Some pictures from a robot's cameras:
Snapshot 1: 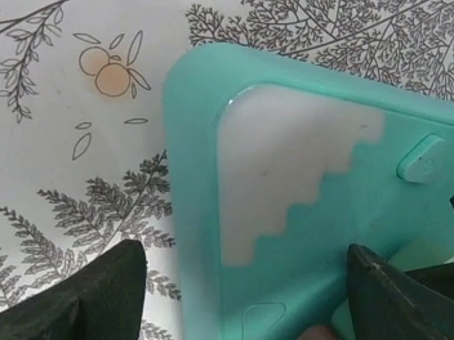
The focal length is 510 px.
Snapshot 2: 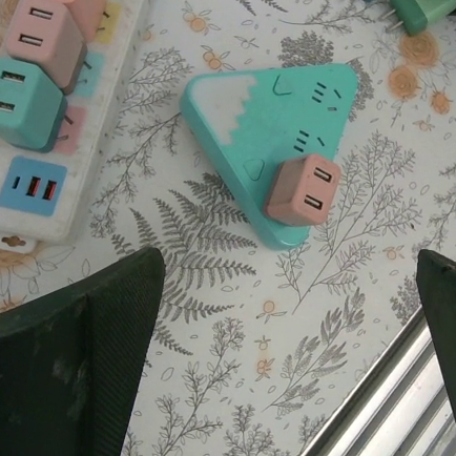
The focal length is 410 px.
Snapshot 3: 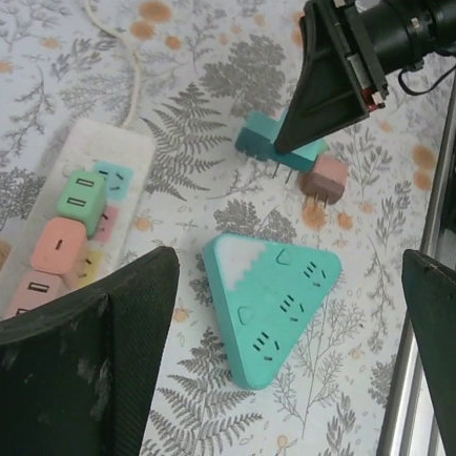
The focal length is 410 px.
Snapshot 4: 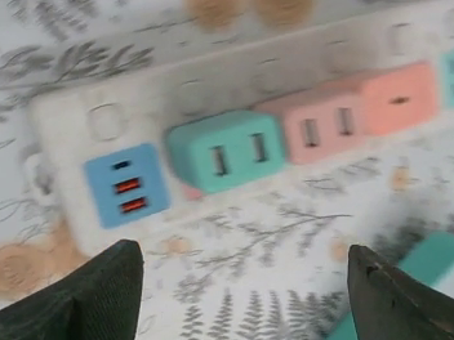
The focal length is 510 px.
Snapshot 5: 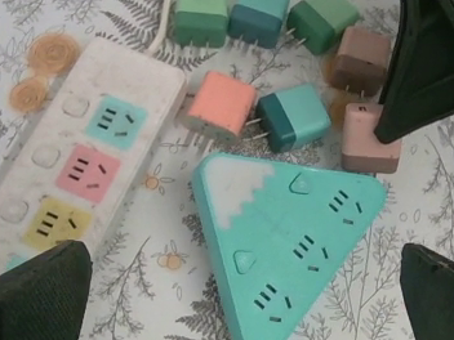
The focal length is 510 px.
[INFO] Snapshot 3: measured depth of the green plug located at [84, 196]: 31 centimeters.
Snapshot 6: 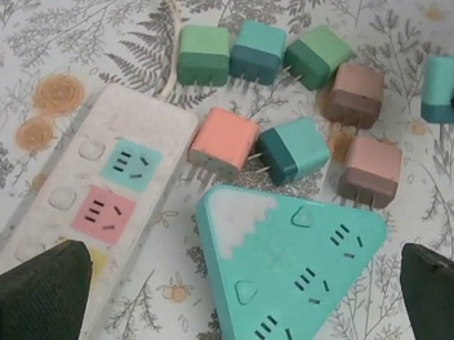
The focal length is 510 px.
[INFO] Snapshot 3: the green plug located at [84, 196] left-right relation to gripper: Left.
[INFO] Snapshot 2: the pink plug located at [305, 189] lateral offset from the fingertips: 1 centimeter right.
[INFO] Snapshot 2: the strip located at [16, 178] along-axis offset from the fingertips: 10 centimeters.
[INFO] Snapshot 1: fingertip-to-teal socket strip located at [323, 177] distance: 4 centimeters.
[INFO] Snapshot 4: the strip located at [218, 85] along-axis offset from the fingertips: 12 centimeters.
